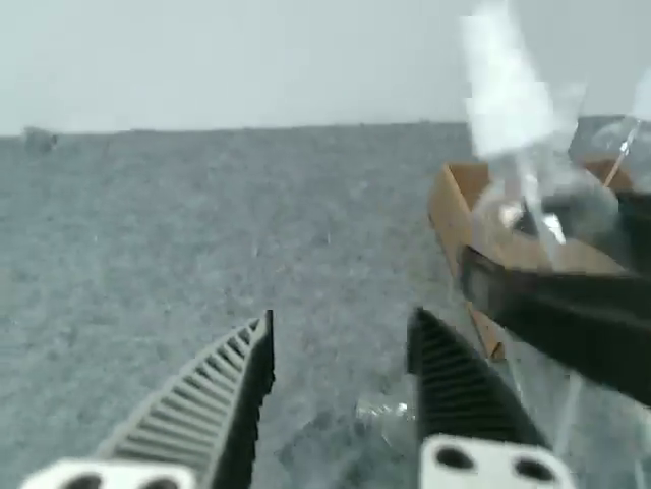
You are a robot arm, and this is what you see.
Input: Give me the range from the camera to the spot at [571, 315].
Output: 0.107 m
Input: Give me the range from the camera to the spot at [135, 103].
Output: 0.445 m
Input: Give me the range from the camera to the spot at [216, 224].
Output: 0.351 m
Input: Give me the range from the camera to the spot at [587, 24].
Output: 0.449 m
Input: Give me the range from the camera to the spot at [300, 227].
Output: 0.350 m
